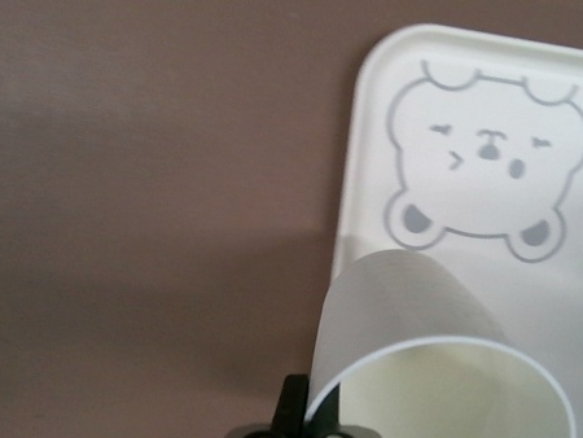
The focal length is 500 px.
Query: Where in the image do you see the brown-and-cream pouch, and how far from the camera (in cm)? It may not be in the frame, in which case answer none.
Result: none
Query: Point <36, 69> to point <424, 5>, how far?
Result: around 17.9 cm
